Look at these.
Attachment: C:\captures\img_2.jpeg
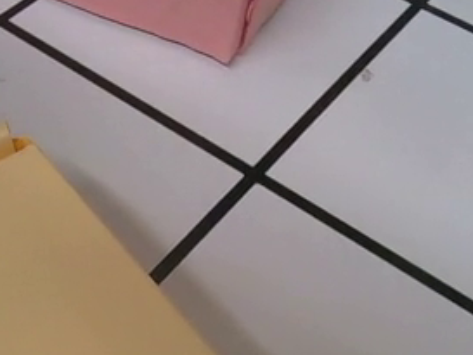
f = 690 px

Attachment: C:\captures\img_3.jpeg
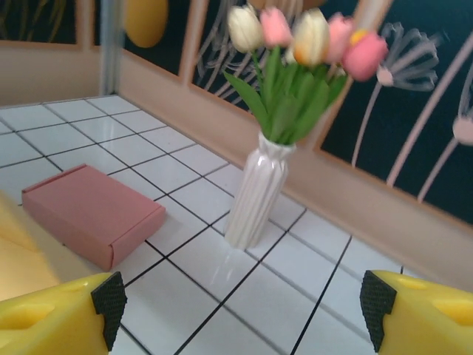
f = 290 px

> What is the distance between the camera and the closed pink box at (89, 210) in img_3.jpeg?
37.6 cm
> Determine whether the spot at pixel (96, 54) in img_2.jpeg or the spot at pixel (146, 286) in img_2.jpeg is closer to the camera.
The spot at pixel (146, 286) in img_2.jpeg
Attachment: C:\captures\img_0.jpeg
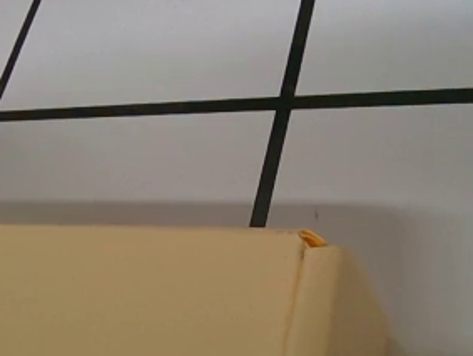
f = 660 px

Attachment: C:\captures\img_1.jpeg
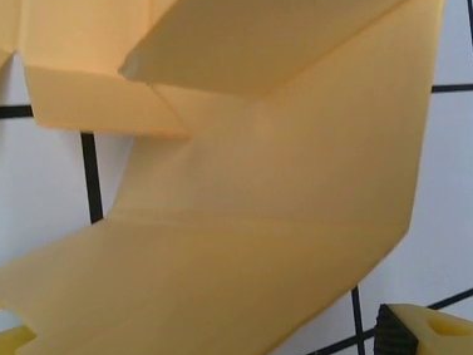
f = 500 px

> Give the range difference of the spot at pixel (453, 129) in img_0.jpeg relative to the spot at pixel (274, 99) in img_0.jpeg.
-2.2 cm
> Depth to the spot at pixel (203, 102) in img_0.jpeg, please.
17.4 cm
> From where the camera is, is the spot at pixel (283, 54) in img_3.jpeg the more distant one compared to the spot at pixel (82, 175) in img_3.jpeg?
Nope
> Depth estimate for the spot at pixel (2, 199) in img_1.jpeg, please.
13.6 cm
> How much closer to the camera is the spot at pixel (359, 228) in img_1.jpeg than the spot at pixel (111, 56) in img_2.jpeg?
13.8 cm
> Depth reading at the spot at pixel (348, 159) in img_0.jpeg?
14.9 cm
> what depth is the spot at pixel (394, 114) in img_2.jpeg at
21.4 cm
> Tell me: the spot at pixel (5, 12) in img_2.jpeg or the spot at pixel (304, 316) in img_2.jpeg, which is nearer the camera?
The spot at pixel (304, 316) in img_2.jpeg
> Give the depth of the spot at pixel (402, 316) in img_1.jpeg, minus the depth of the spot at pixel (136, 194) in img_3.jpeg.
-34.4 cm
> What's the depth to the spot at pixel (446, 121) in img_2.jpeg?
21.4 cm
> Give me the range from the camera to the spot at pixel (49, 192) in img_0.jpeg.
18.0 cm
